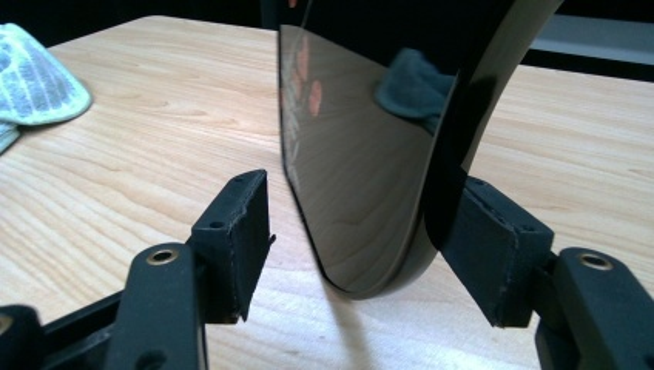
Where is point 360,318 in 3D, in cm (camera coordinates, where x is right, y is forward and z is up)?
(1.6, 15.9, -6.4)

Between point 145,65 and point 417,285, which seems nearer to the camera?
point 417,285

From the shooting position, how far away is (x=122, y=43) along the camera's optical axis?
47.4 centimetres

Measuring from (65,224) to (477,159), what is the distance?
0.933ft

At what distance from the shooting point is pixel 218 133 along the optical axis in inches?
11.28

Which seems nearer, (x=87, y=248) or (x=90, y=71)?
(x=87, y=248)

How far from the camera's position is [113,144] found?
279 millimetres

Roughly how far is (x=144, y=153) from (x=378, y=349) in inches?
9.02

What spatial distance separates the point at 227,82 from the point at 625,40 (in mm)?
1702

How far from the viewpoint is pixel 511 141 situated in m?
0.266

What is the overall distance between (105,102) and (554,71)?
1.555 ft

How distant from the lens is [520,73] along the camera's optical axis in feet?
1.178

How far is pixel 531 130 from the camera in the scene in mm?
276

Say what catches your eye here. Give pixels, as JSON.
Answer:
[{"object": "tray", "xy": [363, 178]}]

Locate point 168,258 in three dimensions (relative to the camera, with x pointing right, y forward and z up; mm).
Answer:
(-32, 69, -15)

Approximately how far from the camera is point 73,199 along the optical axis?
229 millimetres

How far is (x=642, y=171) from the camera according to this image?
9.20 inches

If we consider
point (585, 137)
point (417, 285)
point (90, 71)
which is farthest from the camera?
point (90, 71)
